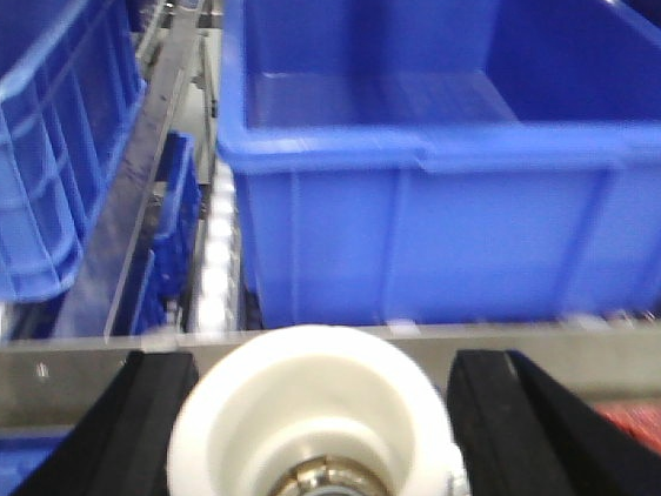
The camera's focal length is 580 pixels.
Between the large blue box located at (452, 207) and the spot at (336, 361), the one more in the foreground is the spot at (336, 361).
Between the spot at (631, 111) and the spot at (621, 480), the one more in the foreground is the spot at (621, 480).
The scene depth at the spot at (519, 359) is 10.8 centimeters.
From where the picture was taken, the spot at (399, 42) is about 73.1 centimeters away.
Out of the spot at (534, 76) and the spot at (280, 226), closest to the camera is the spot at (280, 226).
